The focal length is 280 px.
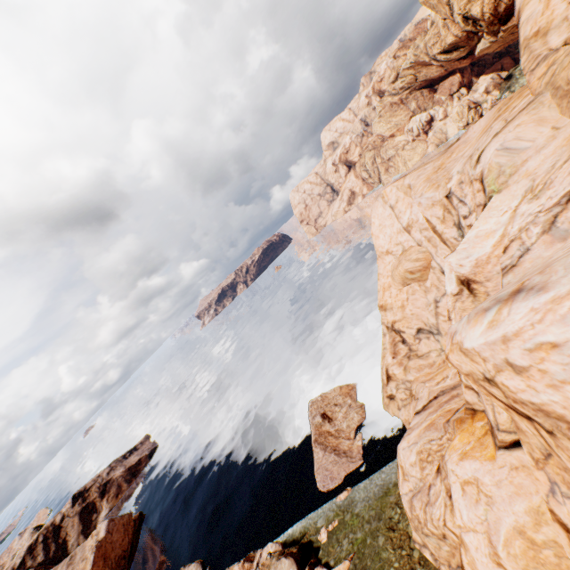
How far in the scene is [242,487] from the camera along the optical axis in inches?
1699

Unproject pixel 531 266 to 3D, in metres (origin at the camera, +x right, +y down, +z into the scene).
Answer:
(9.40, -0.70, 10.88)

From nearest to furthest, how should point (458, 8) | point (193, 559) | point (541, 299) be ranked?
1. point (541, 299)
2. point (193, 559)
3. point (458, 8)

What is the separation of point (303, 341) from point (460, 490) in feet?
172

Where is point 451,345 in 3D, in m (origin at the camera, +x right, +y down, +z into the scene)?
(5.57, 2.01, 9.51)

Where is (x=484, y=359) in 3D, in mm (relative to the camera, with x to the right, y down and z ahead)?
(5306, 1983, 7598)

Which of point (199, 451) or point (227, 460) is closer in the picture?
point (227, 460)

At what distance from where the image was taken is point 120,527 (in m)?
51.1

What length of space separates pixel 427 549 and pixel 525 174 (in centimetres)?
2349

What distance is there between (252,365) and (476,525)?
227ft

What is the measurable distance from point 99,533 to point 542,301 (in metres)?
72.3

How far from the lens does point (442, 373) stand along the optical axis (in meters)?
26.5

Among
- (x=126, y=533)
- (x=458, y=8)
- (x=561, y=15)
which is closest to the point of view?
(x=561, y=15)

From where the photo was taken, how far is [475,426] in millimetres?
16297

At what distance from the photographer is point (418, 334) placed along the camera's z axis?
1289 inches

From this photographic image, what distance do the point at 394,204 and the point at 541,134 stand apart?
1537 cm

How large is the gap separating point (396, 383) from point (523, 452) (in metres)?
21.3

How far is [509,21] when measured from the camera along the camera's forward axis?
6700 cm

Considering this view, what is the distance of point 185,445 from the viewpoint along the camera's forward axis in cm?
7162

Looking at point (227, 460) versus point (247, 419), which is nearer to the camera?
point (227, 460)

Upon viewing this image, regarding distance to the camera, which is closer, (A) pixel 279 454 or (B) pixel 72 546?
(A) pixel 279 454

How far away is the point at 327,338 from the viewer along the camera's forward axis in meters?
59.0

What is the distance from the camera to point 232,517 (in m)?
39.9
